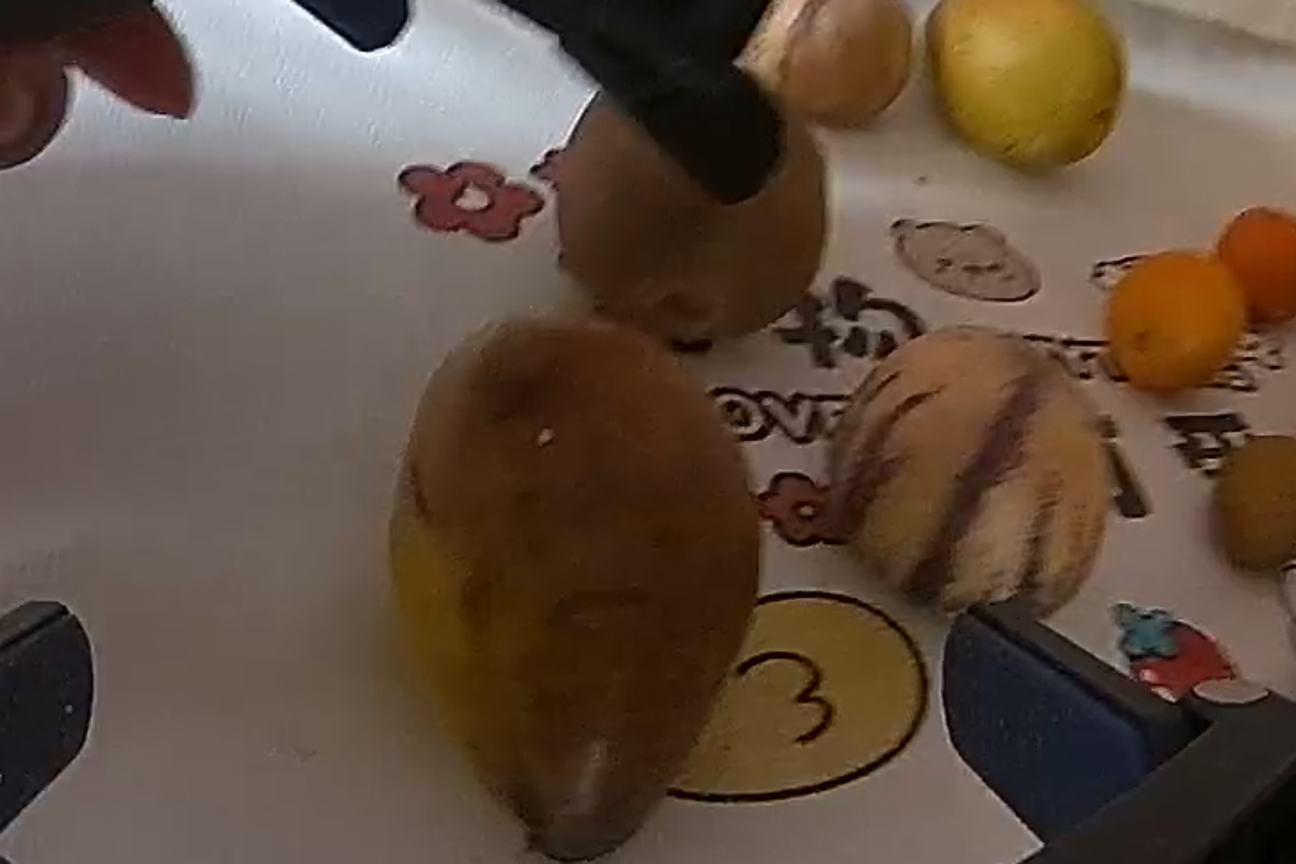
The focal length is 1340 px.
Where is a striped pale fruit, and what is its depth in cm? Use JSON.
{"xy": [977, 493], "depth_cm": 20.4}
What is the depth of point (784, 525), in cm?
23.7
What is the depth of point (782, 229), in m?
0.254
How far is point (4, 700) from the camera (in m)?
0.104
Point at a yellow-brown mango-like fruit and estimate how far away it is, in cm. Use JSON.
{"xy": [575, 564], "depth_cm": 16.3}
